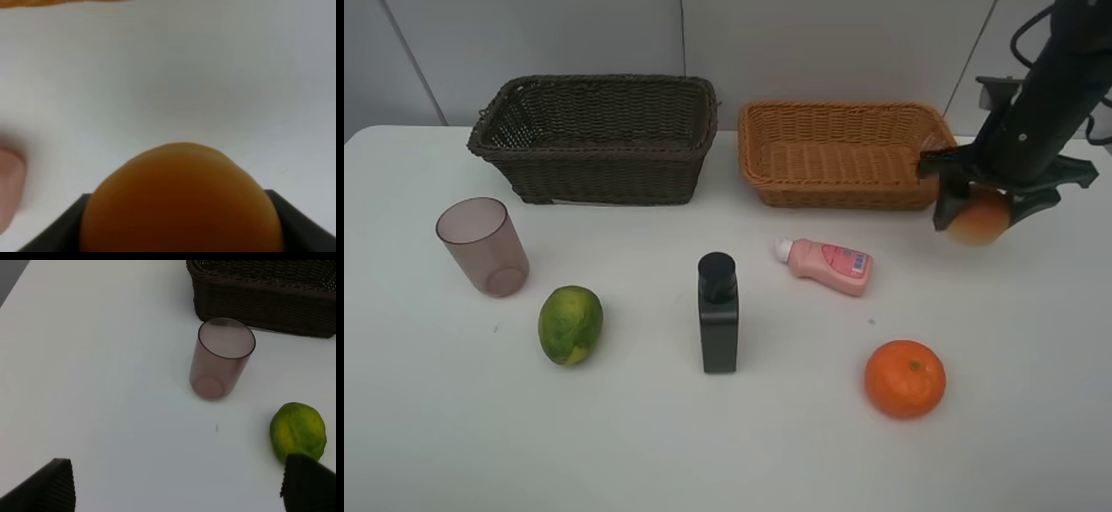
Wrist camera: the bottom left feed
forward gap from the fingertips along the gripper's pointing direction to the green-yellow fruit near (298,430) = 8.3 inches
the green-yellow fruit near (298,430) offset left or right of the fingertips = Right by 5.5 inches
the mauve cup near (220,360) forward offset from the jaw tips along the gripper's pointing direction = 9.3 inches
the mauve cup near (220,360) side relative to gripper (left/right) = Right
